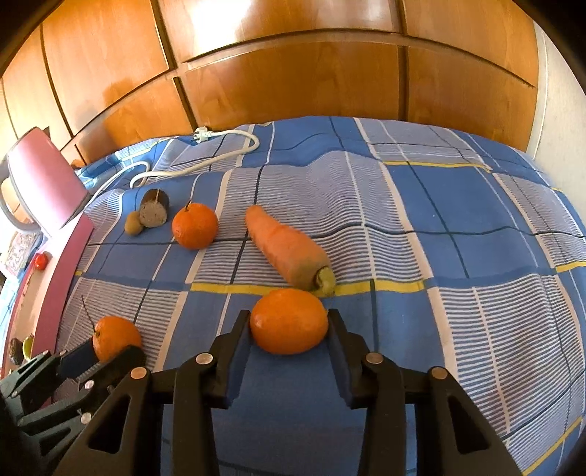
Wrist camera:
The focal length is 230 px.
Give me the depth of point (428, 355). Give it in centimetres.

9.5

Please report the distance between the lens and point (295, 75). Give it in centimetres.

28.0

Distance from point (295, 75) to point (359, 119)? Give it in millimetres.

127

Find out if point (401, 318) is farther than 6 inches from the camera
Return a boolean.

false

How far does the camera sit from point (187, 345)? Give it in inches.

4.9

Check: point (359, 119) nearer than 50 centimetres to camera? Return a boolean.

true

